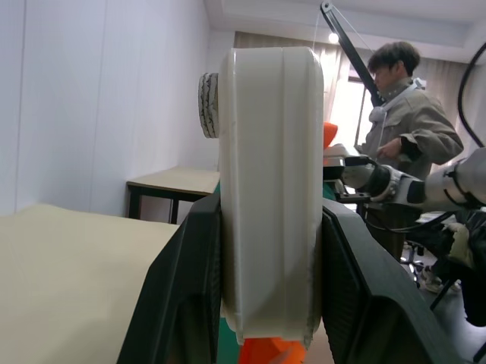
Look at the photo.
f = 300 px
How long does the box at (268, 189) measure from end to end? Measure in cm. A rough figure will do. 7cm.
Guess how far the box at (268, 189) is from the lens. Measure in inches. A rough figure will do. 3in.
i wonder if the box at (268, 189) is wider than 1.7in No.
